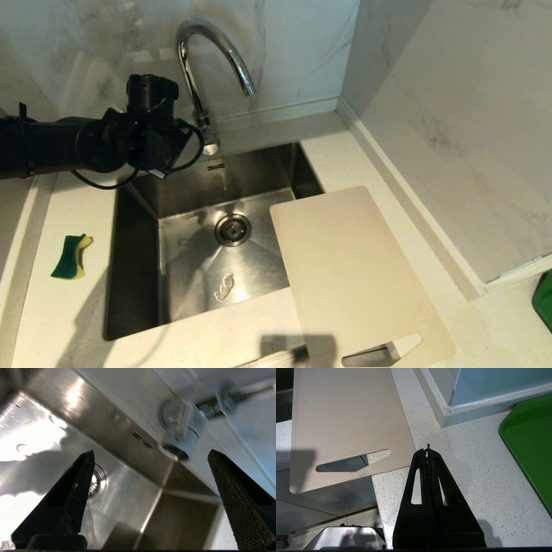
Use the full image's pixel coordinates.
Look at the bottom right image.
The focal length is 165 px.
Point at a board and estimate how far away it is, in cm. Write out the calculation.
Position in the image: (349, 419)
Opposite edges: (291, 431), (409, 431)
Size in pixels = 409 - 291 = 118 px
Physical size ≈ 25.0 cm
Distance = focal length × physical size / size in pixels = 165 × 25.0 / 118 = 35.0 cm
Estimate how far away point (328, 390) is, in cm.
39.8
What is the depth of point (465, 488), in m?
0.299
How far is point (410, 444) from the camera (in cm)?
33.3
